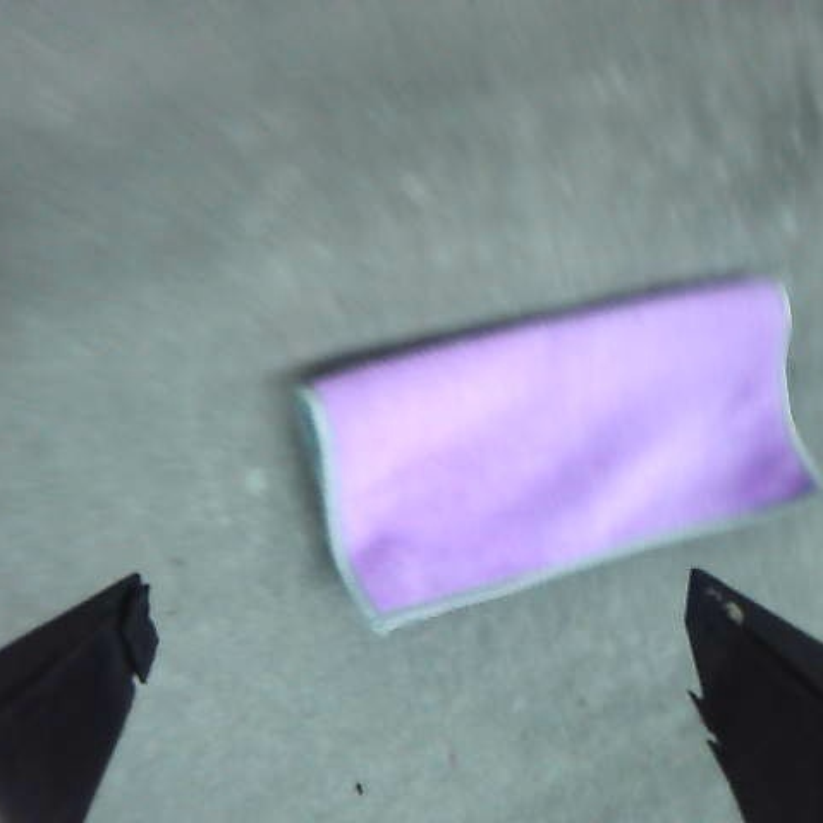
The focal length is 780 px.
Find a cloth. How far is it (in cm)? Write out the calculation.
Location: (509, 457)
Endpoints: (529, 321), (599, 560)
Apparent size = sqrt((599 - 529)^2 + (560 - 321)^2) = 249 px
Actual size ≈ 12.1 cm
Depth = focal length * actual size / apparent size = 780 * 12.1 / 249 = 37.9 cm
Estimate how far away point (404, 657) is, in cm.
34.6
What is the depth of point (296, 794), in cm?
32.8
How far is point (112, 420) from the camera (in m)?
0.305
